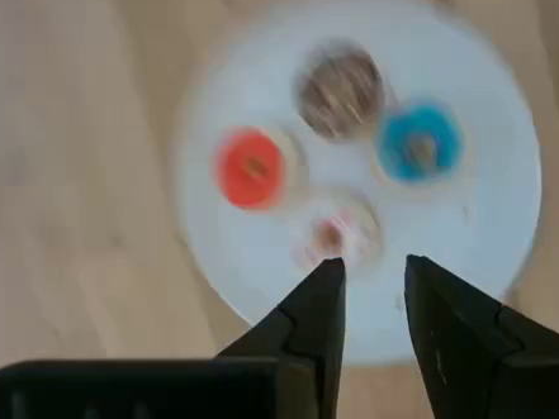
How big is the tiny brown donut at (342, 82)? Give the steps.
Real span ≈ 4.8 cm
Opposite edges: (340, 47), (340, 139)
Span in pixels = 139 - 47 = 92 px
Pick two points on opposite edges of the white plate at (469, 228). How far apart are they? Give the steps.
Real span ≈ 20.5 cm
Opposite edges: (207, 278), (507, 69)
Span in pixels = √((507 - 207)² + (278 - 69)²) = 366 px
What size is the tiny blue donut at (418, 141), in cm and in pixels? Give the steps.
Real span ≈ 4.3 cm
Opposite edges: (377, 157), (458, 130)
Span in pixels = √((458 - 377)² + (157 - 130)²) = 85 px
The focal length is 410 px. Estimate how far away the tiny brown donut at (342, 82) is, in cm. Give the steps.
Depth = focal length × real span / span in pixels = 410 × 4.8 / 92 = 21.4 cm
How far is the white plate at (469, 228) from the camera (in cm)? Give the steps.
Depth = focal length × real span / span in pixels = 410 × 20.5 / 366 = 23.0 cm
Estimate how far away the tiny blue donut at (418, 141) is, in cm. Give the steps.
Depth = focal length × real span / span in pixels = 410 × 4.3 / 85 = 20.7 cm
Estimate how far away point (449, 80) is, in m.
0.204
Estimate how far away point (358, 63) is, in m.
0.210
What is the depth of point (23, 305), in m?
0.307
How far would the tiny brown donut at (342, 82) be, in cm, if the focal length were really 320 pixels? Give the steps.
Depth = focal length × real span / span in pixels = 320 × 4.8 / 92 = 16.7 cm
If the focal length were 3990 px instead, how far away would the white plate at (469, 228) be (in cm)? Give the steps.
Depth = focal length × real span / span in pixels = 3990 × 20.5 / 366 = 223.5 cm
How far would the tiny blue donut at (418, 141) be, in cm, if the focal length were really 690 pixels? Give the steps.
Depth = focal length × real span / span in pixels = 690 × 4.3 / 85 = 34.9 cm
